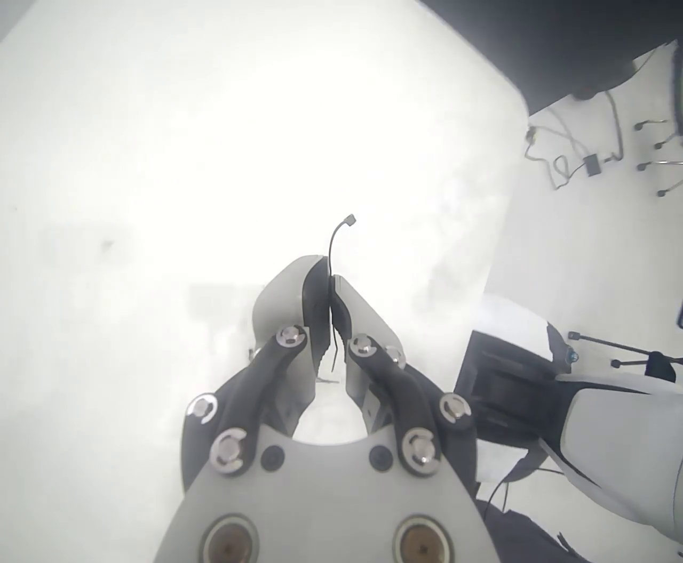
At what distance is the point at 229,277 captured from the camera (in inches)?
9.92

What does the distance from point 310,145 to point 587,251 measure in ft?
7.119

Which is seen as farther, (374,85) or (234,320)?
(374,85)

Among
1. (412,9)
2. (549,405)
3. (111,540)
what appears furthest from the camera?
(549,405)

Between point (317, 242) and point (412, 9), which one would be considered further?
point (412, 9)

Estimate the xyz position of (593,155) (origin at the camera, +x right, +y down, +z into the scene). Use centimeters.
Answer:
(177.6, -85.8, 158.7)

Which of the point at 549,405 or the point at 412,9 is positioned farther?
the point at 549,405

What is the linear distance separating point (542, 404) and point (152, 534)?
3.211 feet

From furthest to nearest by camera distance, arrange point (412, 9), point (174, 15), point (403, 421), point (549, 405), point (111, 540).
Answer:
point (549, 405), point (412, 9), point (174, 15), point (111, 540), point (403, 421)

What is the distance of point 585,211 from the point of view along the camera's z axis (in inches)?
62.88

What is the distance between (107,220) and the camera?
219 millimetres

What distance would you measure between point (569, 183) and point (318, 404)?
213.1 centimetres

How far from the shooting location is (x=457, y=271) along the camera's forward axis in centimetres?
34.2

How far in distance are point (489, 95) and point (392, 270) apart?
0.325 meters

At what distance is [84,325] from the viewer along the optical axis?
0.210 meters

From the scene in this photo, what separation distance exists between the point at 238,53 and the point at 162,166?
0.151m

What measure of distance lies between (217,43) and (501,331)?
993mm

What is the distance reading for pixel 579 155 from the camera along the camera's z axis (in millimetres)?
1584

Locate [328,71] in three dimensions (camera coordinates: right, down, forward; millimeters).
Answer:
(-5, -250, 293)

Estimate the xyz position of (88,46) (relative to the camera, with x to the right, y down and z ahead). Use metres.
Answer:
(-0.236, -0.228, 0.213)

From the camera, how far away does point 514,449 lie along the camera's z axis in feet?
2.637

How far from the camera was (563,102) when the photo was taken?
155.2 cm

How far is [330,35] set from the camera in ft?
0.968
